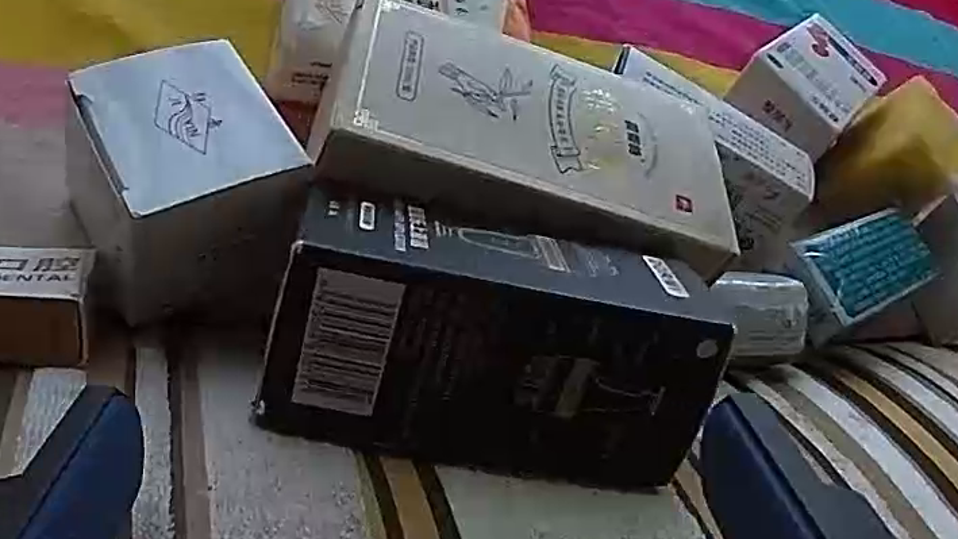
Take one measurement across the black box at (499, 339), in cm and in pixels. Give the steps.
Actual span: about 4.4 cm
Edges: (472, 463), (523, 234)
Apparent span = sqrt((523 - 472)^2 + (463 - 234)^2) = 235 px
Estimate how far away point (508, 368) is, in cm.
14.4
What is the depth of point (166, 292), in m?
0.17
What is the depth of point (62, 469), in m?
0.09
